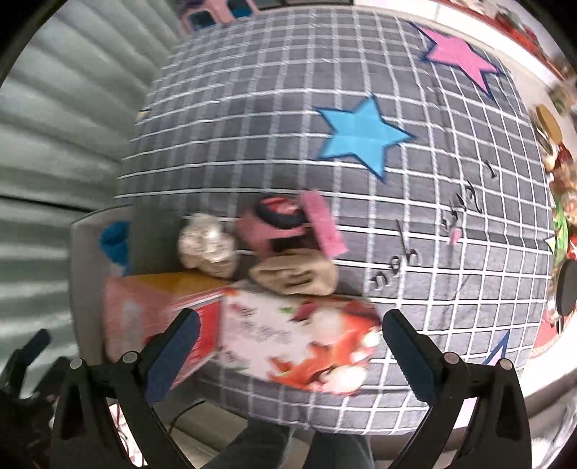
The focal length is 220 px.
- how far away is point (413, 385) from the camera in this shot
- 66 millimeters
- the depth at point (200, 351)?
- 175 millimeters
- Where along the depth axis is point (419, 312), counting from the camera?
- 222 millimeters
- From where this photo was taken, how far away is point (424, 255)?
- 223 millimeters
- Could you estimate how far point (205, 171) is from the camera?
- 278 millimeters
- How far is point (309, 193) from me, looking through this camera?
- 208 millimeters
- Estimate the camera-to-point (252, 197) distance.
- 264 millimeters
